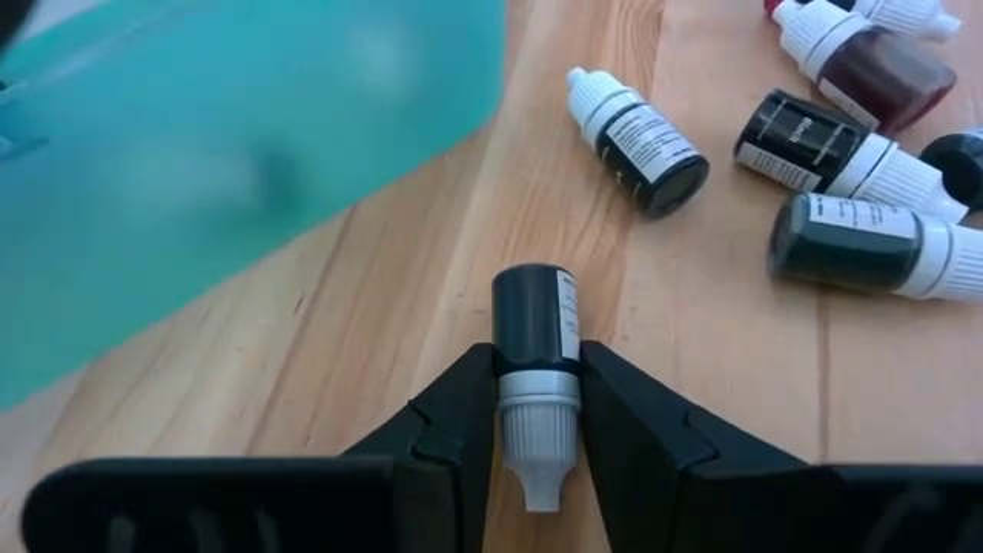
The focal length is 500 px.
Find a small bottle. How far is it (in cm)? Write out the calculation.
Location: (661, 168)
Edge pixels: (602, 162), (655, 109)
Size in the image = √((655 − 602)² + (162 − 109)²) = 75 px
Physical size ≈ 1.8 cm
Depth = focal length × physical size / size in the image = 500 × 1.8 / 75 = 12.0 cm
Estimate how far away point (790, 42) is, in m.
0.14
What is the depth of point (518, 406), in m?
0.10
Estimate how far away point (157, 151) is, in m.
0.10
